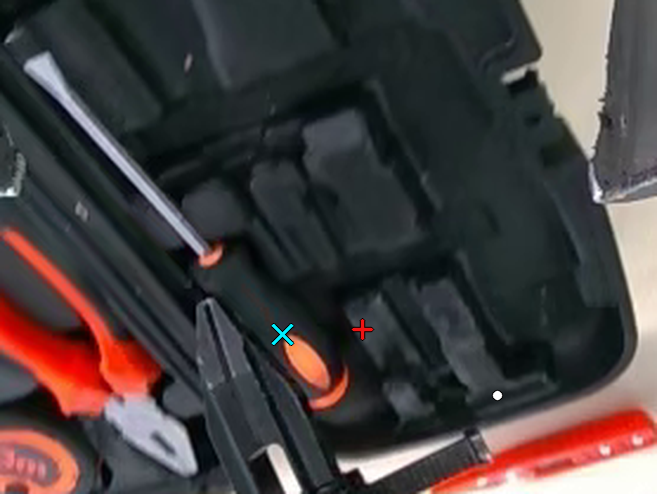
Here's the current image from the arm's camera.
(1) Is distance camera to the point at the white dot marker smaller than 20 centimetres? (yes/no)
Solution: no
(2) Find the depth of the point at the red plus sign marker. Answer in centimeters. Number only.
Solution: 33.1
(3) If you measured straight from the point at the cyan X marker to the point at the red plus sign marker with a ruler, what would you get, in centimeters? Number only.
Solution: 2.9
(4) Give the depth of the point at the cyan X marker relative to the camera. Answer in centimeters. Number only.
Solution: 32.2
